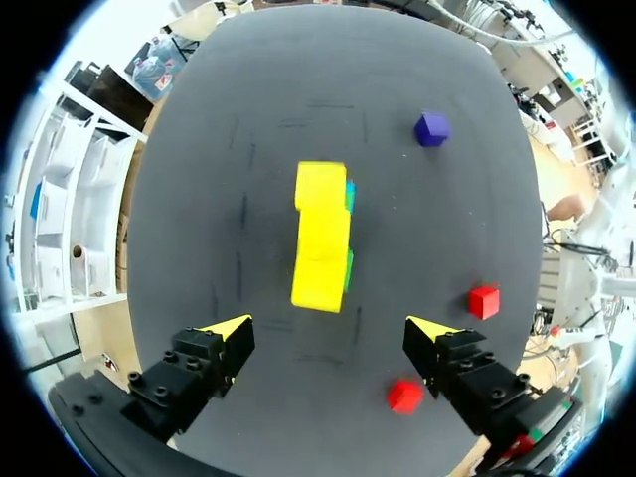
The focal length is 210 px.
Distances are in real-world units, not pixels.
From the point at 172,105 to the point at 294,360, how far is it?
0.430 metres

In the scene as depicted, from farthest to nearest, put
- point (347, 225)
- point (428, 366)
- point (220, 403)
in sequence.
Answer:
point (220, 403), point (347, 225), point (428, 366)

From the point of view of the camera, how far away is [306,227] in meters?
0.126

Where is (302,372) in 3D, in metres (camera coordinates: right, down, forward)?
(-0.029, 0.150, 0.209)

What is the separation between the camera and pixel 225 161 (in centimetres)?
21.8

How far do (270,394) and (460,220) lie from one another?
0.320 meters

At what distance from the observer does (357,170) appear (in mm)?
218

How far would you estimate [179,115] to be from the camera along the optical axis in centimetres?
22.0

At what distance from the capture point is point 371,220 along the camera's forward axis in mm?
216

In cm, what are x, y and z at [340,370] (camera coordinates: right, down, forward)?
(1.4, 14.7, 21.0)

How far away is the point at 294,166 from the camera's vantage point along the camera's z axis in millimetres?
218

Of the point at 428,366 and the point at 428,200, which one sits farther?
the point at 428,200

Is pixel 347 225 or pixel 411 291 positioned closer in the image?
pixel 347 225

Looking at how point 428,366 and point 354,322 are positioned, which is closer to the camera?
point 428,366

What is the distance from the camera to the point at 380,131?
0.220m

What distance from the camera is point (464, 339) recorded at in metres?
0.066

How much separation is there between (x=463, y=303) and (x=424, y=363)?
0.183 m

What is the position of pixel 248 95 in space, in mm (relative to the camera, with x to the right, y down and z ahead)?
(-109, -204, 222)

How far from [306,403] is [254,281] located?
0.561 feet

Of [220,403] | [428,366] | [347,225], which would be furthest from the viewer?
[220,403]

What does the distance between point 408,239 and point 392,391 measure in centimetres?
19.0

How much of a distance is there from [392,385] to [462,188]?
262mm

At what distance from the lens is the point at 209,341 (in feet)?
0.211
